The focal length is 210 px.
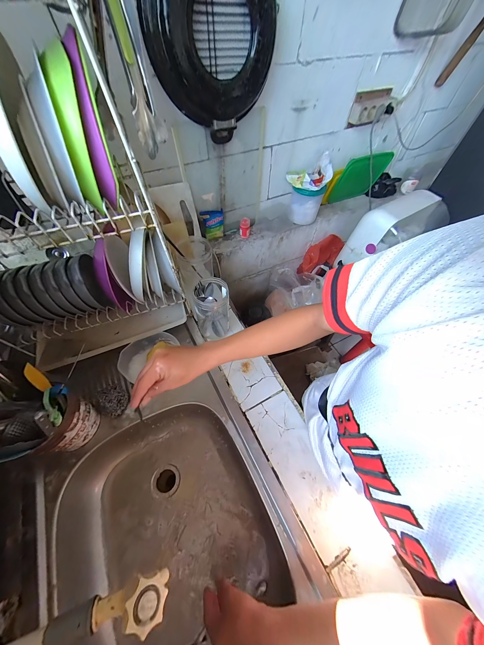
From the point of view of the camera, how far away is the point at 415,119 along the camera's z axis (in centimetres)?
97.4

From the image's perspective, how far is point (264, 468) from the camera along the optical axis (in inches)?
17.92

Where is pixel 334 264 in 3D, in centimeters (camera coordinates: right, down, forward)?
(46.4, -29.3, 105.2)

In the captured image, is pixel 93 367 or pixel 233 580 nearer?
pixel 233 580

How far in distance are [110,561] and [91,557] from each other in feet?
0.14

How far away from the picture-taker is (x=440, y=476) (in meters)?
0.17

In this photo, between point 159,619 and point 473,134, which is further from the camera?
point 473,134

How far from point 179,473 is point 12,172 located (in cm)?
66.7

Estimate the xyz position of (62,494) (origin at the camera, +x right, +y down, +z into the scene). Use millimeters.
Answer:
(-367, 351, 428)

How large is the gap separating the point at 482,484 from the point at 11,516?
27.03 inches

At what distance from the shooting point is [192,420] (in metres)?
0.59

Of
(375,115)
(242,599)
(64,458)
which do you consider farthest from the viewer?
(375,115)

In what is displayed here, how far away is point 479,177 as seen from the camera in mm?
1004

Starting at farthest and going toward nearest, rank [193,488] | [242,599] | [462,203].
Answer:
[462,203] > [193,488] > [242,599]

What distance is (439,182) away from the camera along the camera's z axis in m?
1.00

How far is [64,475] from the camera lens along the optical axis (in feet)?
1.46

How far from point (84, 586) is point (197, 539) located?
211 mm

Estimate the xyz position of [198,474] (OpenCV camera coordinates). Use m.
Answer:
(-0.113, 0.393, 0.540)

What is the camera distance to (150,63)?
48.7 cm

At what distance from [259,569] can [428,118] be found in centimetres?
183.1

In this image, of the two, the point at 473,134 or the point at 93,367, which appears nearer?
the point at 93,367

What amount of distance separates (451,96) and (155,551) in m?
1.99

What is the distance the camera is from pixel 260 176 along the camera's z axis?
2.841 feet
